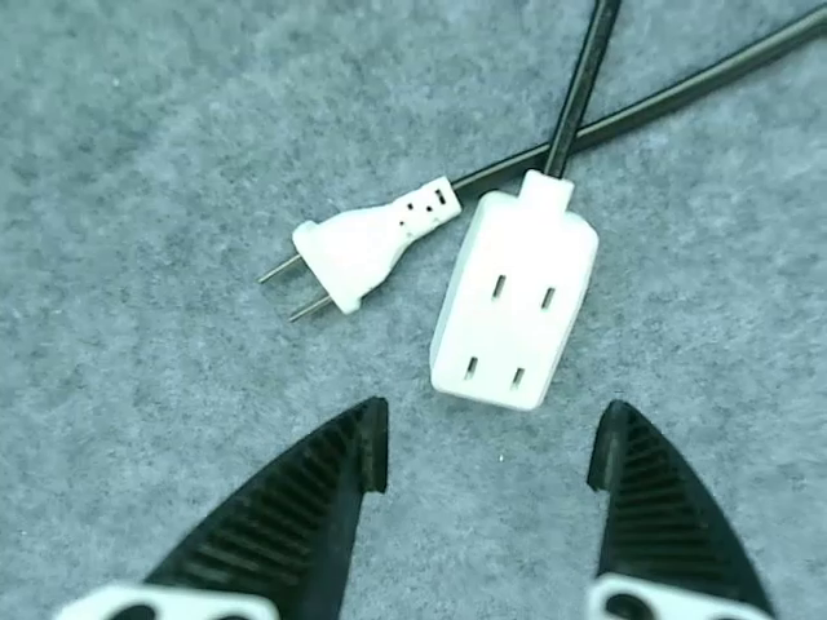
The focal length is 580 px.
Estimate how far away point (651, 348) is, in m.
0.171
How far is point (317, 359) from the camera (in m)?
0.176
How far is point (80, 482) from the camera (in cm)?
20.0
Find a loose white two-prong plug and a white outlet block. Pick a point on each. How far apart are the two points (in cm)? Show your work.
Loose white two-prong plug: at (350, 249), depth: about 15.2 cm
White outlet block: at (514, 299), depth: about 14.4 cm
Difference across the image: about 4.4 cm
Depth difference = 15.2 - 14.4 = 0.8 cm
Total distance = sqrt(difference across the image^2 + depth difference^2) = sqrt(4.4^2 + 0.8^2) = 4.5 cm
